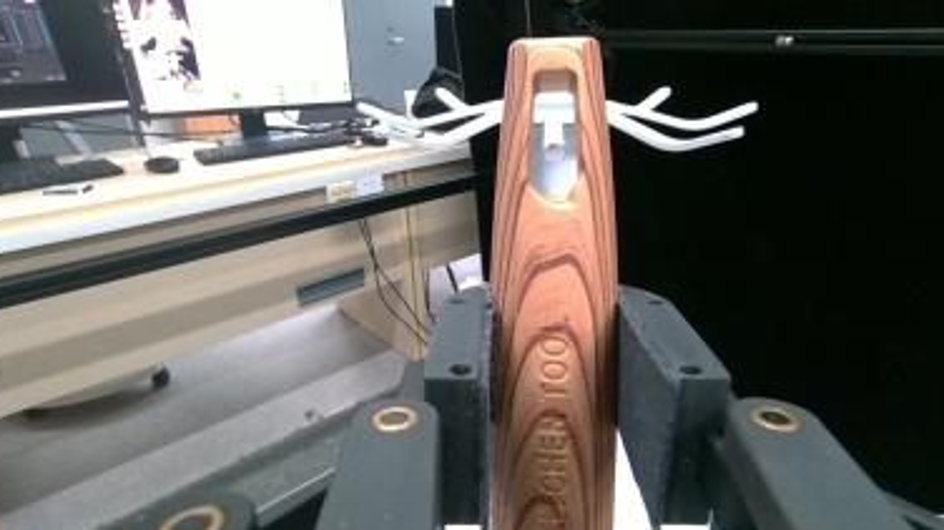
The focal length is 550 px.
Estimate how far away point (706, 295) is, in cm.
129.6
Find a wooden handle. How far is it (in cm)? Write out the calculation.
Location: (556, 229)
Endpoints: (500, 320), (613, 320)
Size in the image = 613 − 500 = 113 px
True size ≈ 2.1 cm
Distance from the camera = focal length × true size / size in the image = 550 × 2.1 / 113 = 10.2 cm
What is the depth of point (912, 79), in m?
0.888
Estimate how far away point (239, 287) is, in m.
1.433
